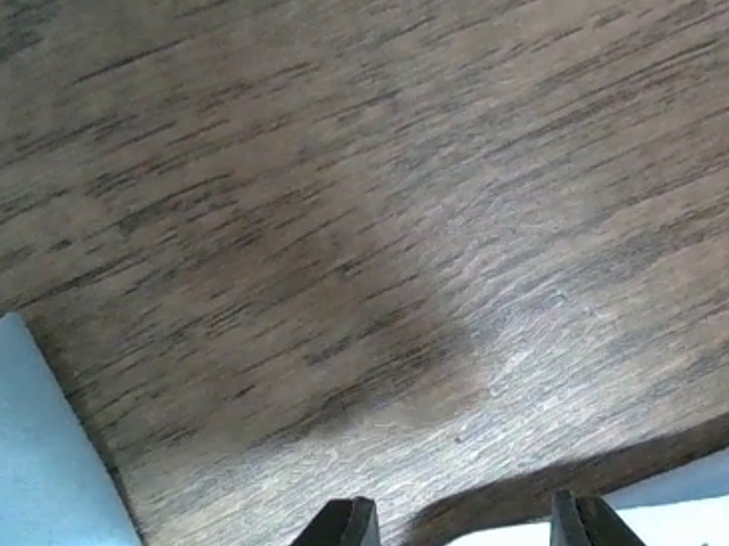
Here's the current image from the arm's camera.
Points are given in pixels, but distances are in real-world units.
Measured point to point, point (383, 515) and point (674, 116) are 7.2 centimetres apart.
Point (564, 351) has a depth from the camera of 11.4 centimetres.
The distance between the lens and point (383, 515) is 11.8 centimetres.
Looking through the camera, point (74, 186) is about 10.0 centimetres away.
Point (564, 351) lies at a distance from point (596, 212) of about 2.1 centimetres.
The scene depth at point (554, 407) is 11.7 centimetres.
